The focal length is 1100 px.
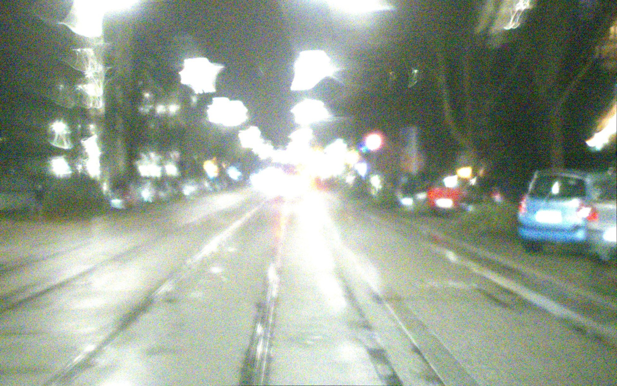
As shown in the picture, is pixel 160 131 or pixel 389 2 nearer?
pixel 389 2

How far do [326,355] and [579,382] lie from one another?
212 centimetres

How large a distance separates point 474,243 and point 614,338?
13470 millimetres

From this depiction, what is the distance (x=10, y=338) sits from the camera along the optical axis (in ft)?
34.2

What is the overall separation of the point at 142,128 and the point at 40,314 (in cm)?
5453

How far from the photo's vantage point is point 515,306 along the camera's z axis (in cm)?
1291

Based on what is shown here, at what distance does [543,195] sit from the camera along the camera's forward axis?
20537 millimetres

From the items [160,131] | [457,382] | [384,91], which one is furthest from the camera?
[160,131]

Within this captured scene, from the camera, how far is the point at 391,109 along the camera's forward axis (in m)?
55.3

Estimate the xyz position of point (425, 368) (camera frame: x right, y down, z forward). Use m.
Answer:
(0.95, 1.43, 8.80)

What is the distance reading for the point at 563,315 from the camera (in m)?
11.9

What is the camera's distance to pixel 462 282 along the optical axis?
15474 millimetres

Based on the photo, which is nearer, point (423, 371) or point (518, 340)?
point (423, 371)

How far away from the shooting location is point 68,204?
1840 inches

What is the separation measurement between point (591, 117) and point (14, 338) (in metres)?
38.1

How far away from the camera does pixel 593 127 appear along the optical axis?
46441 mm

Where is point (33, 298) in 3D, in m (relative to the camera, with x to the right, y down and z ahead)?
(-3.50, 1.39, 14.13)

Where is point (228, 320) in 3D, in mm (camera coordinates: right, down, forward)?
(-791, 1333, 11257)

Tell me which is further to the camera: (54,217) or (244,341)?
(54,217)

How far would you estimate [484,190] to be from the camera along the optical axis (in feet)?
102

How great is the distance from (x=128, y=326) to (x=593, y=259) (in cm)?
939

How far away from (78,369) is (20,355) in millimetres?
766

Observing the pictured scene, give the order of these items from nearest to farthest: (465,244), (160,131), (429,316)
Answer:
(429,316), (465,244), (160,131)
